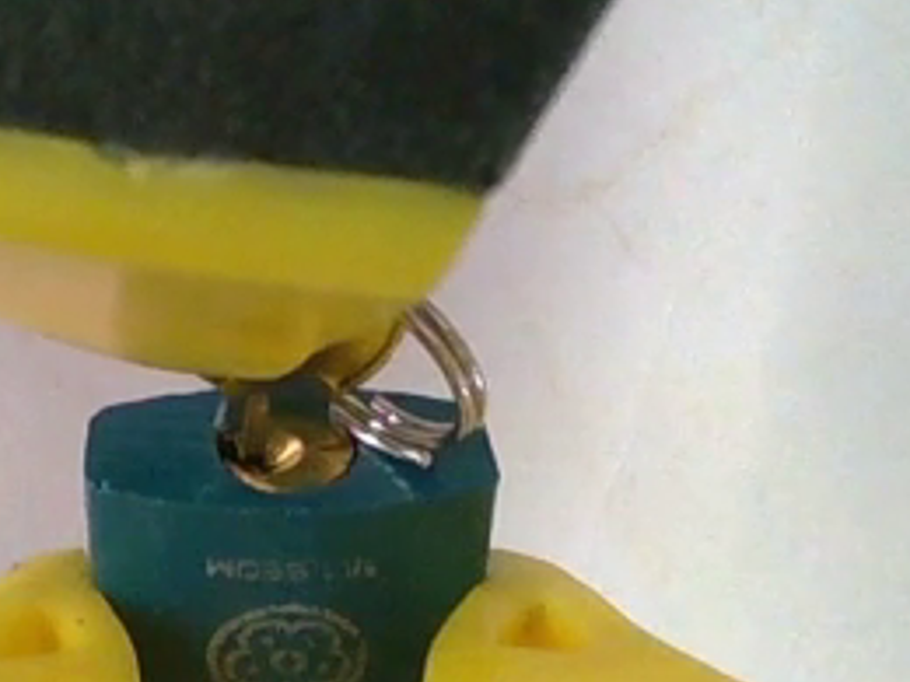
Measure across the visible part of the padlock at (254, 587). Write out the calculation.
Physical size ≈ 2.2 cm
Opposite edges: (99, 587), (474, 587)
Size in the image = 474 - 99 = 375 px
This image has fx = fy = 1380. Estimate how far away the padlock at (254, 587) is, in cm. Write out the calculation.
Distance from the camera = focal length · physical size / size in the image = 1380 · 2.2 / 375 = 8.1 cm
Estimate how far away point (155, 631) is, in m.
0.08
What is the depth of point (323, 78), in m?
0.04
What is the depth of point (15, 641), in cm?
8.2
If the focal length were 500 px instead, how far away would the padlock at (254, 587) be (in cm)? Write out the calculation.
Distance from the camera = focal length · physical size / size in the image = 500 · 2.2 / 375 = 2.9 cm
